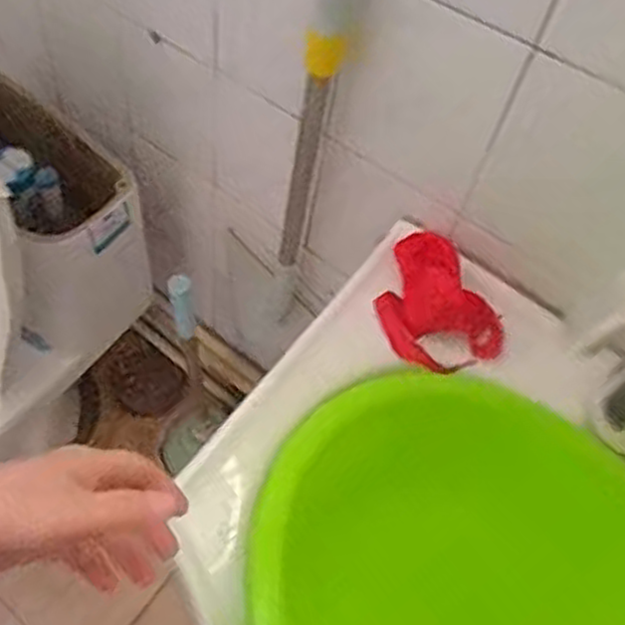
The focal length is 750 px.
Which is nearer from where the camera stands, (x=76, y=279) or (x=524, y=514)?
(x=524, y=514)

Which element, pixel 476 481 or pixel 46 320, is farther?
pixel 46 320

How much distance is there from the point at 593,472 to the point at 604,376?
0.106 metres

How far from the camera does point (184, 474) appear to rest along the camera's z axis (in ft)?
2.007

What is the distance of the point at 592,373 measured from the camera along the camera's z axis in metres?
0.692

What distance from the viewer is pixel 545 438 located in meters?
0.611

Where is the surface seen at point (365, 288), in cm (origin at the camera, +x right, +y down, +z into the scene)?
(4.6, -2.6, 70.6)

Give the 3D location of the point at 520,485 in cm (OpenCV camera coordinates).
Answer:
(15.3, 12.5, 62.2)

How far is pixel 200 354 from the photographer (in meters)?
1.356

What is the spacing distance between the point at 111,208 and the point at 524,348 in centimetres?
46.2

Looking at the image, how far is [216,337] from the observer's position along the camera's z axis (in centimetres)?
136.3

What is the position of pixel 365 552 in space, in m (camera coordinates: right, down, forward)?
(0.038, 0.187, 0.649)

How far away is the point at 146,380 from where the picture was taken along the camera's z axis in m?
1.358

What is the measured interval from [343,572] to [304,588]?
0.114 ft

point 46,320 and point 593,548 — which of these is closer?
point 593,548

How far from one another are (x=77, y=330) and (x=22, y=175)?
0.222 meters

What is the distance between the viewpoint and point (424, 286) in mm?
696

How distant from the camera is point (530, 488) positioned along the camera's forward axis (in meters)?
0.621

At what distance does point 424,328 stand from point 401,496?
0.474 feet

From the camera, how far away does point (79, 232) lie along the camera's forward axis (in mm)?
842

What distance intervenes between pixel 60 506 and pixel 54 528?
11mm
